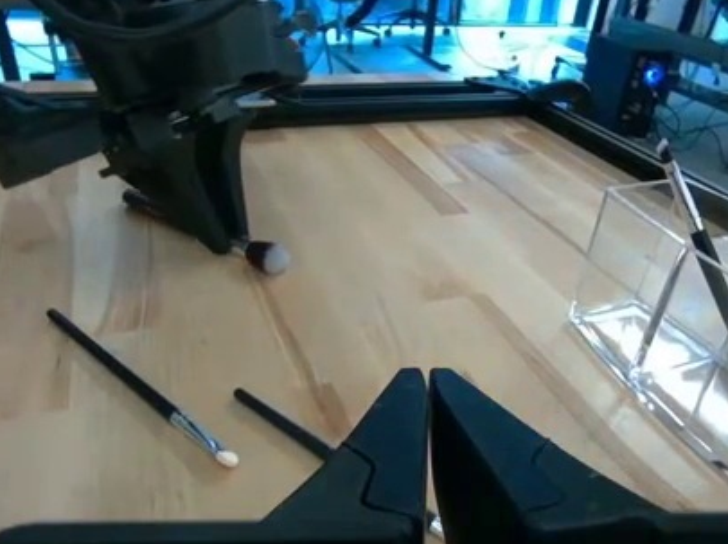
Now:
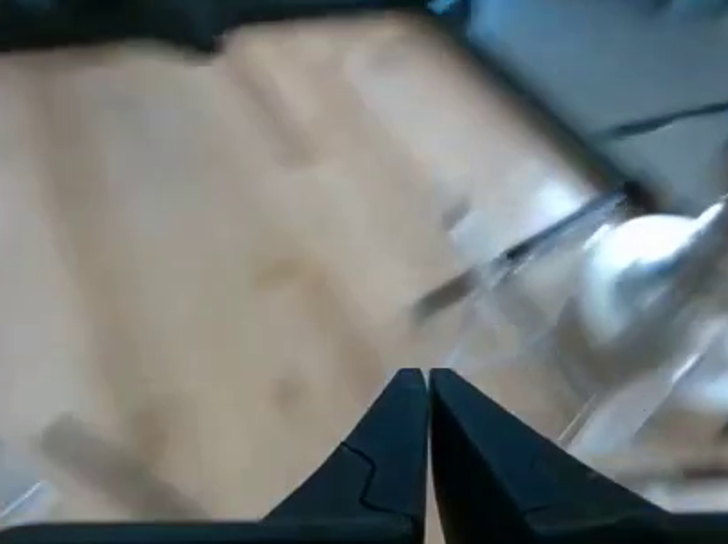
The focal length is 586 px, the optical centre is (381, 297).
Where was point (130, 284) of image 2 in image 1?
[300, 290]
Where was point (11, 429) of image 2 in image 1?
[196, 395]
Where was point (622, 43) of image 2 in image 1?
hidden
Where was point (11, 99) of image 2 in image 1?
hidden
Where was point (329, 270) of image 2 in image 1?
[489, 290]
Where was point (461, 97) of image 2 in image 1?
[587, 173]
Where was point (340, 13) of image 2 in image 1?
[463, 115]
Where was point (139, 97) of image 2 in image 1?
[296, 164]
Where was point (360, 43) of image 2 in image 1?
[485, 135]
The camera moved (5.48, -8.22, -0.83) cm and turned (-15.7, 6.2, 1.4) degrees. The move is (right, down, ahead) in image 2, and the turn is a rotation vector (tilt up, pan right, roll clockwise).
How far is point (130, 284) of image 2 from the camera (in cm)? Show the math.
Match in image 1: (300, 290)
Lens distortion: small
With the camera's turn undone = (300, 290) rotated by (15.7, -6.2, -1.4) degrees = (227, 126)
Shift in y = 126 - 284 = -158 px
Pixels from centre = 126 - 297 = -171 px
Depth = (focal length * move down - pixels from centre * move ahead) / shift = (586 * (-8.22) - (-171) * (-0.83)) / (-158) = (-4816.92 - 141.93) / (-158) = -4958.85 / (-158) = 31.4 cm
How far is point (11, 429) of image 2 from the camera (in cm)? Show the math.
Match in image 1: (196, 395)
Lens distortion: small
With the camera's turn undone = (196, 395) rotated by (15.7, -6.2, -1.4) degrees = (126, 239)
Shift in y = 239 - 429 = -190 px
Pixels from centre = 239 - 297 = -58 px
Depth = (focal length * move down - pixels from centre * move ahead) / shift = (586 * (-8.22) - (-58) * (-0.83)) / (-190) = (-4816.92 - 48.14) / (-190) = -4865.06 / (-190) = 25.6 cm
